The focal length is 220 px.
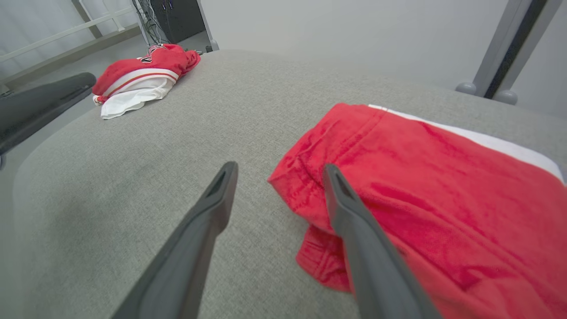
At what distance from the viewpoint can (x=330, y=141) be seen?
0.491 ft

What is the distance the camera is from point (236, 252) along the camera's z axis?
15.7cm

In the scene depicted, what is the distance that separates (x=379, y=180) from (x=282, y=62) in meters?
0.356

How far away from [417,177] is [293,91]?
0.719ft

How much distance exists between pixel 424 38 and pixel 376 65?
0.125m

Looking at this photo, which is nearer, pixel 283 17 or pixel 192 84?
pixel 192 84

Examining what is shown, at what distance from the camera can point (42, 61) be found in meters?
2.169

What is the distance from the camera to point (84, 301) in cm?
15.8

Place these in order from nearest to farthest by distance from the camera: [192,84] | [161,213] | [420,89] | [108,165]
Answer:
1. [161,213]
2. [108,165]
3. [420,89]
4. [192,84]

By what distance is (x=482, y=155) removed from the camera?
0.457 ft

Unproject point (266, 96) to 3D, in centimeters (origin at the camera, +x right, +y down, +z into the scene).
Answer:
(-2.3, -8.6, 30.7)

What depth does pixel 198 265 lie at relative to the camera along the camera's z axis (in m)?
0.064

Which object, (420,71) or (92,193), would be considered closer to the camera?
(92,193)

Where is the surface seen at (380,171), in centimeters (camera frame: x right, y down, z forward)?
(6.0, 0.9, 13.2)

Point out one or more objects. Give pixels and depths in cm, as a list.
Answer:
- dark box (175, 18): 179.0 cm

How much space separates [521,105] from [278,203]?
0.588m

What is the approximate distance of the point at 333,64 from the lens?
0.669 meters

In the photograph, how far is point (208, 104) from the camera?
313mm
